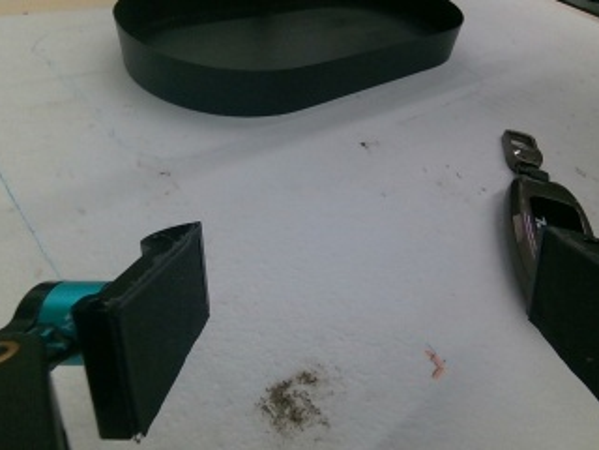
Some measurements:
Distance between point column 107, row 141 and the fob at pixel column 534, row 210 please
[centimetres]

22.5

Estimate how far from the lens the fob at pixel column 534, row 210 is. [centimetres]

20.0

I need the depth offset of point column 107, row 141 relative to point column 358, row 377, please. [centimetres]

7.6

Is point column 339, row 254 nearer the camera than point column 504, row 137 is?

Yes.

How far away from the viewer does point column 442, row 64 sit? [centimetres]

34.4

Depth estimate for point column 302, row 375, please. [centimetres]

14.4

